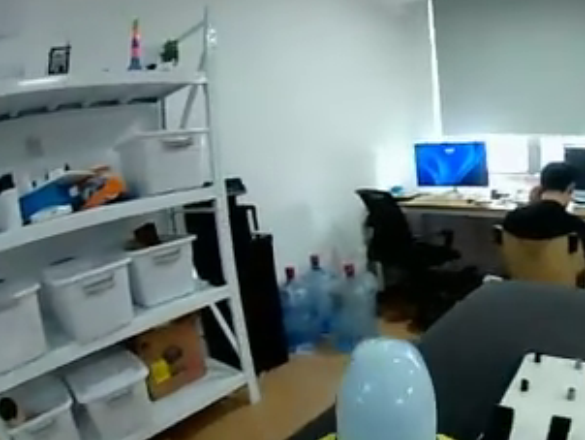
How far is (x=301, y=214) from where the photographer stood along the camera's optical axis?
257.9cm

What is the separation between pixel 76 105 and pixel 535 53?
293.0 centimetres

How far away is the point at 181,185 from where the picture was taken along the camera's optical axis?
1532 millimetres

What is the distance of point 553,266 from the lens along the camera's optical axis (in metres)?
1.56

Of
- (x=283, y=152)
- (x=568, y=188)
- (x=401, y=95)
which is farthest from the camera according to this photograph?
(x=401, y=95)

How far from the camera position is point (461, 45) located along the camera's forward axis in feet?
9.55

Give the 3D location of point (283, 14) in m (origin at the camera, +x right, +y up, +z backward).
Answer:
(-0.120, 1.333, -2.424)

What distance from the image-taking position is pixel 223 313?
1883 mm

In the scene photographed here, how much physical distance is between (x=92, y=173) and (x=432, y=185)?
247.7cm

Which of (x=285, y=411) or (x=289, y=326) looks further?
(x=289, y=326)

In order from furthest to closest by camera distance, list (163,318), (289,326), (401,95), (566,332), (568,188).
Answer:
(401,95) → (289,326) → (568,188) → (163,318) → (566,332)

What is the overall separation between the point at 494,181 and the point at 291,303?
6.035 feet

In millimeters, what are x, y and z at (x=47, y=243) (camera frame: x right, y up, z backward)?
(-1090, -52, -1564)

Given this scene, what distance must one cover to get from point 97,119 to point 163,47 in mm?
452

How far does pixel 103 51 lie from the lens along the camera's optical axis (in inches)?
68.33

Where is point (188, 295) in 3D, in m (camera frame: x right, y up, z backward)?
(-0.431, -0.292, -1.619)

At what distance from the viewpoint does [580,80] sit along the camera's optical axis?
2257mm

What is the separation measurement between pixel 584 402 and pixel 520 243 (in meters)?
1.49

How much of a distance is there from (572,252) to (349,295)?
1173 mm

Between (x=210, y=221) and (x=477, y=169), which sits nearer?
(x=210, y=221)

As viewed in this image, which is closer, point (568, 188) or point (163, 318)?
point (163, 318)

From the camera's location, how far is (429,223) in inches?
119.70

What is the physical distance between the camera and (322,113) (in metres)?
2.68
